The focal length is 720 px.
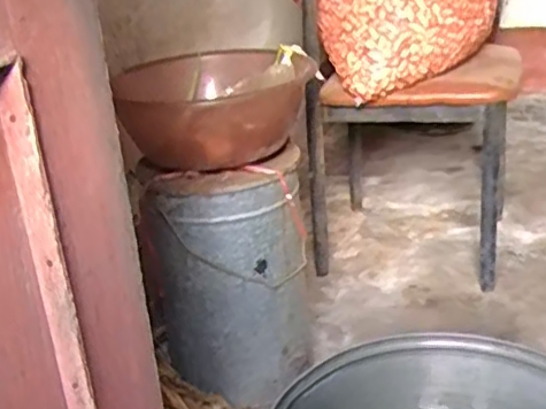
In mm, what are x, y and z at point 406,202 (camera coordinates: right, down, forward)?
(351, -5, 1900)

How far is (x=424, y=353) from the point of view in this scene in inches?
27.85

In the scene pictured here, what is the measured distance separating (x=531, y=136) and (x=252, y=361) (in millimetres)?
1463

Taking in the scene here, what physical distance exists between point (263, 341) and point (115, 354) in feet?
1.895

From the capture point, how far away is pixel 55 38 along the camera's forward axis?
0.506 metres

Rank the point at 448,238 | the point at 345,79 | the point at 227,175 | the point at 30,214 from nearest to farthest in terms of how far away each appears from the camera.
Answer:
the point at 30,214 < the point at 227,175 < the point at 345,79 < the point at 448,238

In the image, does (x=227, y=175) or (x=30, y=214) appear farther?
(x=227, y=175)

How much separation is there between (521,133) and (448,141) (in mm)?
281

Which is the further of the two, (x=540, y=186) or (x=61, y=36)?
(x=540, y=186)

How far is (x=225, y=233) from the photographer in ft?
3.519

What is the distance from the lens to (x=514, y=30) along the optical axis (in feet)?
8.284

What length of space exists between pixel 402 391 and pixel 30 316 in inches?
14.25

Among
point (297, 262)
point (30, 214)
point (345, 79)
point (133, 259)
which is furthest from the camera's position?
point (345, 79)

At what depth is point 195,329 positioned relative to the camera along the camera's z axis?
1.170 metres

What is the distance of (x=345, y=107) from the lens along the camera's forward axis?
1.417m

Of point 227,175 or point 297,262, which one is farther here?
point 297,262

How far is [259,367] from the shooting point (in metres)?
1.193

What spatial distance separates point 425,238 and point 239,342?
0.699 metres

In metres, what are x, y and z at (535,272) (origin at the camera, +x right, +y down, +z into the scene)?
(0.559, 0.146, 1.544)

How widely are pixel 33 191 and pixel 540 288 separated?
1.230 meters

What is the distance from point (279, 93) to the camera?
3.305ft

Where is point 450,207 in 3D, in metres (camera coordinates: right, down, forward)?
(0.456, 0.007, 1.863)

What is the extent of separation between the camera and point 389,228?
5.821ft
